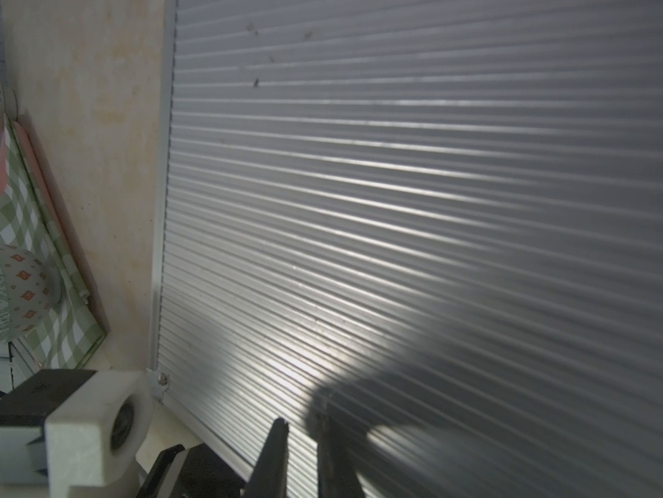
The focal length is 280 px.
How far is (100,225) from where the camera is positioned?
0.186 m

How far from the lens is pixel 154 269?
12.3cm

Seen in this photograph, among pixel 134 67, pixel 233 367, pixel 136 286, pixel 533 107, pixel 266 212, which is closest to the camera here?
pixel 533 107

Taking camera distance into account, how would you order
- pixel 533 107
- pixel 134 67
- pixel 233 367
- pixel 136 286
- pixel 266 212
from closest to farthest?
pixel 533 107 < pixel 266 212 < pixel 233 367 < pixel 134 67 < pixel 136 286

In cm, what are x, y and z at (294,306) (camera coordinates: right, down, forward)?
(-1.2, 1.7, 8.8)

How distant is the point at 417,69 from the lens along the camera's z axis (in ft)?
0.216

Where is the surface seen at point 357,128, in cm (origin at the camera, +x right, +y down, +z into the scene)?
(0.6, -2.9, 7.4)

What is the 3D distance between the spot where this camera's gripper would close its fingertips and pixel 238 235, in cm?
6.3

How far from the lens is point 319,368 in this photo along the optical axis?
84mm

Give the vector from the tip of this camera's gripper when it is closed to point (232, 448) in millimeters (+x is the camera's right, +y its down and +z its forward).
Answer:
(-35, 27, 21)

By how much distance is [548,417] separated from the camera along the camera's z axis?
0.200 ft

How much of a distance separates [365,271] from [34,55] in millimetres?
340

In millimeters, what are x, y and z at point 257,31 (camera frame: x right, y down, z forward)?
(-23, -62, 86)

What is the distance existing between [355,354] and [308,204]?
41 millimetres

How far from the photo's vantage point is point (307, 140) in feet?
0.270

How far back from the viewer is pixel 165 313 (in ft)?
0.406

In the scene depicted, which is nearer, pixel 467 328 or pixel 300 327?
pixel 467 328

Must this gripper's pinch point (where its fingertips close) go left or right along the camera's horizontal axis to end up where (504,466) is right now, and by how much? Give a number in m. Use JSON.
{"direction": "right", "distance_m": 0.047}

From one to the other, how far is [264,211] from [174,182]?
0.166ft

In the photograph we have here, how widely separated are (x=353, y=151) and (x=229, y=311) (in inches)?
2.77

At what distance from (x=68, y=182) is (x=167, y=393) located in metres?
0.192

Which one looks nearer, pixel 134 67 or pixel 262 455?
pixel 262 455

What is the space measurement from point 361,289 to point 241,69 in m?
0.077

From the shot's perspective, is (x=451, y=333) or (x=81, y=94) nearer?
(x=451, y=333)

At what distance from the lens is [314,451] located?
89mm

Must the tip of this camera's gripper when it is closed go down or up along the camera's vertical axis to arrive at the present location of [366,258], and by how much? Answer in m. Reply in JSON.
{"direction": "up", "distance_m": 0.051}

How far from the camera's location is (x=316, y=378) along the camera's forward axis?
8.6cm
